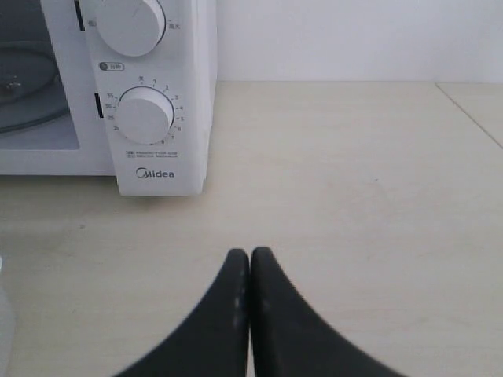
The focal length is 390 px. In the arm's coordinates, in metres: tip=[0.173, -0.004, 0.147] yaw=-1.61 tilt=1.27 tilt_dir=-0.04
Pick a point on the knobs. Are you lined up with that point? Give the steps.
Knobs: at (145, 115)
Going straight down, the gripper lands: below the image
Error right in the image ≈ -0.081 m
Error up in the image ≈ 0.203 m
Image right, in the arm's axes = (cos(yaw), sin(yaw)) = (cos(-1.61), sin(-1.61)) = (-0.039, -0.999)
Image up, in the arm's axes = (-sin(yaw), cos(yaw)) = (0.999, -0.039)
Move = error right × image right + error up × image up = -0.081 × (-0.039, -0.999) + 0.203 × (0.999, -0.039) = (0.206, 0.073) m
Goal = tip + move = (0.173, -0.004) + (0.206, 0.073) = (0.379, 0.069) m
Distance to move = √(0.206² + 0.073²) = 0.219 m
Lined up (within 0.02 m)? 0.219 ≥ 0.02, so no
